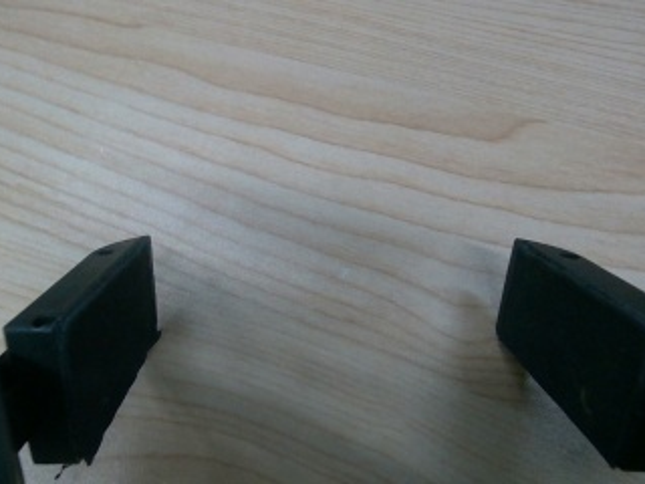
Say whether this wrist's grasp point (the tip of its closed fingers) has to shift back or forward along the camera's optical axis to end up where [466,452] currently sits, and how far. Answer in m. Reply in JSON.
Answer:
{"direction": "back", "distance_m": 0.019}

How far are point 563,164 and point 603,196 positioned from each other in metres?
0.013

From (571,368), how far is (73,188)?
0.407ft

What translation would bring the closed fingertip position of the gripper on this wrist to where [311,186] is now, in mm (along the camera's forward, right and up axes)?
(10, -2, 22)

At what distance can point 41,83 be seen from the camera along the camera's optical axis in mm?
136

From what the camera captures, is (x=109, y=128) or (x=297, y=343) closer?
(x=297, y=343)

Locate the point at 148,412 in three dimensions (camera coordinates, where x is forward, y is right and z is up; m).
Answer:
(0.093, -0.038, -0.038)

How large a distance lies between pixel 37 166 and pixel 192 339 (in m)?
0.072

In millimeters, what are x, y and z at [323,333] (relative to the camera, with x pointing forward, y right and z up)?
(104, 0, -22)

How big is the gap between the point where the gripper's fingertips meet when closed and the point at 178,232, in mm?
38

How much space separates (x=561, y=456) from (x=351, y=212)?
7.1cm

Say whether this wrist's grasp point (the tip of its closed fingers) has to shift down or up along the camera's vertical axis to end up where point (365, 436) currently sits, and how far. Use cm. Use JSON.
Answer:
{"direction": "down", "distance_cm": 3.5}

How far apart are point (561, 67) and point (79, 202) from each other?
0.156 m

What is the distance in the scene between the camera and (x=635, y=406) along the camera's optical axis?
6.5cm

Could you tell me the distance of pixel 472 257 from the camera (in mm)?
115

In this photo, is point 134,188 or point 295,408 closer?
point 295,408

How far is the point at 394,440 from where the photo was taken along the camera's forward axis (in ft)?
0.309

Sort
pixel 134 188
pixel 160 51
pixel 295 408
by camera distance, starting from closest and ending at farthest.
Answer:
pixel 295 408 → pixel 134 188 → pixel 160 51

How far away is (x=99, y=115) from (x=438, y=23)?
119mm

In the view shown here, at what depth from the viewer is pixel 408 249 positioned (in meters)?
0.115

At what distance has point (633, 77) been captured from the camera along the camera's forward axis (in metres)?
0.149

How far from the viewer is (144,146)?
126mm

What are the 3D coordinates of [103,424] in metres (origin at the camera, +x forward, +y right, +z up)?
(0.067, -0.035, -0.029)

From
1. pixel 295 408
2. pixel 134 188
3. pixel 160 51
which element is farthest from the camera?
pixel 160 51

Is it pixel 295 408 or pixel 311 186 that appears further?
pixel 311 186

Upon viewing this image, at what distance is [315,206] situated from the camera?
119mm

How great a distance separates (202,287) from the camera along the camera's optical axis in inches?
4.21
